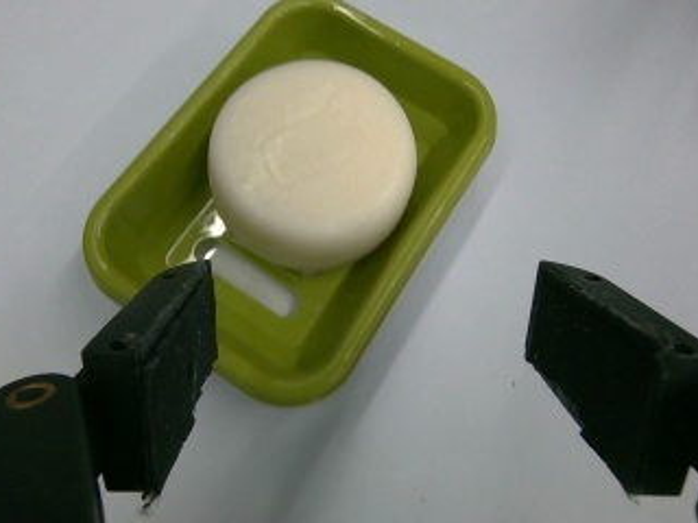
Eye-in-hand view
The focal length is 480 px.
Query: Is the camera closer to pixel (x=219, y=493) than to pixel (x=465, y=299)? (Y/N)
Result: Y.
Query: Is the camera closer to pixel (x=345, y=114) than to pixel (x=633, y=356)? (Y/N)
Result: N.
Query: Is the camera closer to pixel (x=149, y=406) than to pixel (x=387, y=179)? (Y/N)
Result: Y.
Query: What is the depth value of pixel (x=131, y=290) (cm)?
Result: Approximately 13.5 centimetres.
